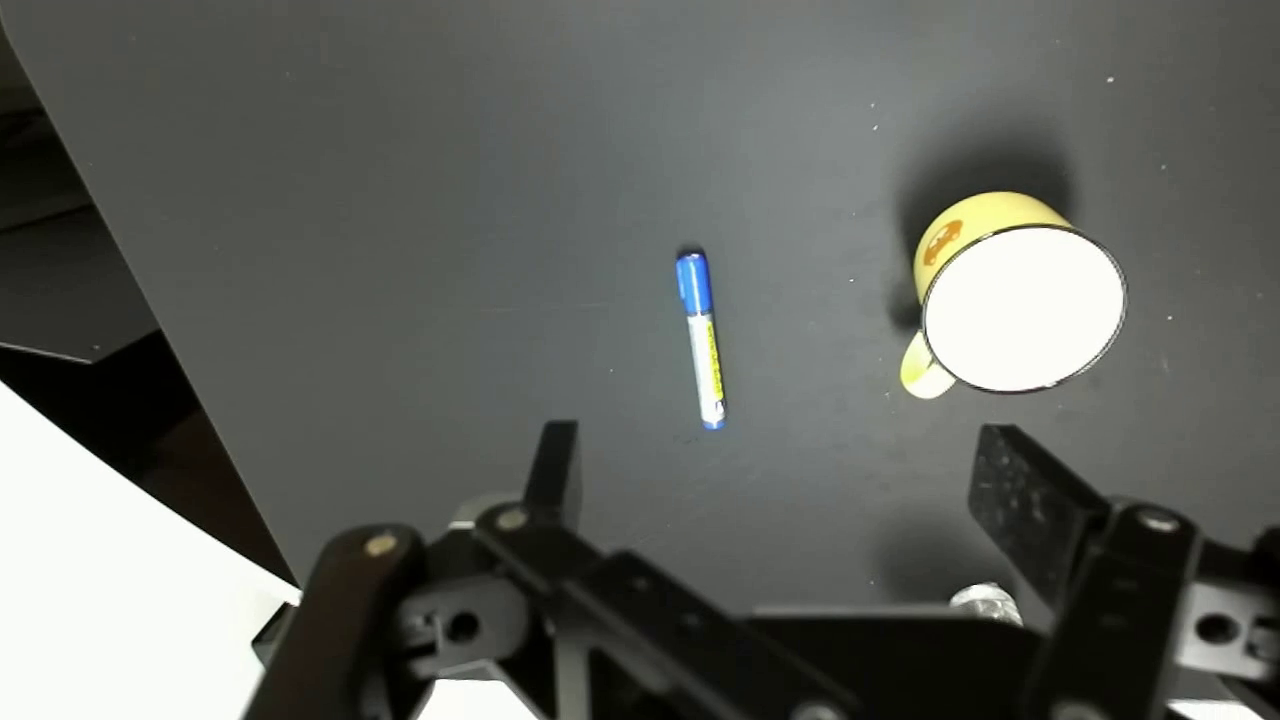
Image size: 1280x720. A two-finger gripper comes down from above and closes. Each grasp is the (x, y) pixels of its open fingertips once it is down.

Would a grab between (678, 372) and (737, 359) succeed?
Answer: Yes

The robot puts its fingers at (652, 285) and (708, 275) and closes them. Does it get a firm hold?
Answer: No

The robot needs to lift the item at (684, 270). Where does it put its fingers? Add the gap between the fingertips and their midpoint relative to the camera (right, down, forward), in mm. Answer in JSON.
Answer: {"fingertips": [[675, 344], [732, 340]], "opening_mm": 41, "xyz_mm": [42, -15, 518]}

